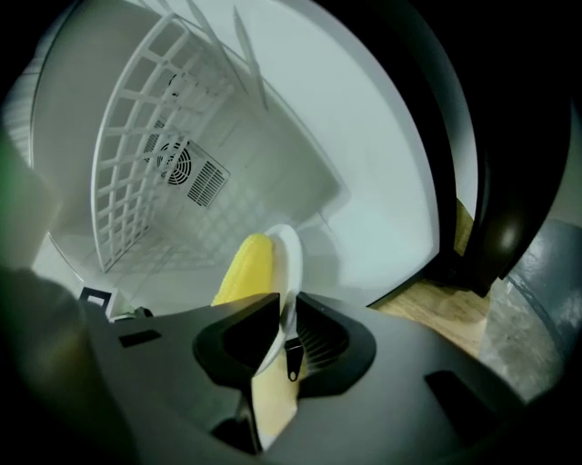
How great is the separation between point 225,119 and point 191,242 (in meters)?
0.281

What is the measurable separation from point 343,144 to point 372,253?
0.305 ft

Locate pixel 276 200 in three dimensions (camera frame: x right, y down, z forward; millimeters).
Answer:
(-26, -57, 260)

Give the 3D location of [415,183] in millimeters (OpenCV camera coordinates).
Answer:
(60, -22, 51)

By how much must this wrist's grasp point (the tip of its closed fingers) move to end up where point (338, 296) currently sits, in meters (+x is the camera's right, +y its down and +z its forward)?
(0.051, 0.007, 0.006)

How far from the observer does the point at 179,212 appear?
0.253 meters

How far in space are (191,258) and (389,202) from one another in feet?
1.275

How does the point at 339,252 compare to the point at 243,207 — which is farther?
the point at 243,207

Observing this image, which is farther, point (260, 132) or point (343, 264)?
point (260, 132)

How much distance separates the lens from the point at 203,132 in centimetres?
18.3

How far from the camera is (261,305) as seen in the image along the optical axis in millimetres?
81

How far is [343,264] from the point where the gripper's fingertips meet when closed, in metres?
0.066

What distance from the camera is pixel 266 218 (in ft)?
0.912

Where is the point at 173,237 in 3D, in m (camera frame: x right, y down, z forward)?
(-0.286, 0.019, 0.276)

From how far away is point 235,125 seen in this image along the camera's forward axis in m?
0.185

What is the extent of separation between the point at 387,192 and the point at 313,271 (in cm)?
11.0

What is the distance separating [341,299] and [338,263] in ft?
0.118

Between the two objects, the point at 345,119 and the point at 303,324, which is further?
the point at 303,324

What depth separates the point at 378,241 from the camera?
112 mm

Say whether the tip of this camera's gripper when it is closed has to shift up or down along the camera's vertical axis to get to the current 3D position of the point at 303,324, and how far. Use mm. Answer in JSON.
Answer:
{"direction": "down", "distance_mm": 19}

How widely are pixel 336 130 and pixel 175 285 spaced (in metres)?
0.356

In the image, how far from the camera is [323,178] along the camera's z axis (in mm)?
231

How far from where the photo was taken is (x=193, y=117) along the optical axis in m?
0.140

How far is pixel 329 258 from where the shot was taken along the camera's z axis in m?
0.147

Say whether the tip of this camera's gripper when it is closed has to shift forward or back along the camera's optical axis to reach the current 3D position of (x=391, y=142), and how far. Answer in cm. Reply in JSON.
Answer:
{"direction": "back", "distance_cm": 6.1}

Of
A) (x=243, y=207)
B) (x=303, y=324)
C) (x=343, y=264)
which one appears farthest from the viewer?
(x=243, y=207)

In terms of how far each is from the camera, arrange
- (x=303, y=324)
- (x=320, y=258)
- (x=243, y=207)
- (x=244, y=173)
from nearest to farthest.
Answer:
(x=303, y=324), (x=320, y=258), (x=244, y=173), (x=243, y=207)
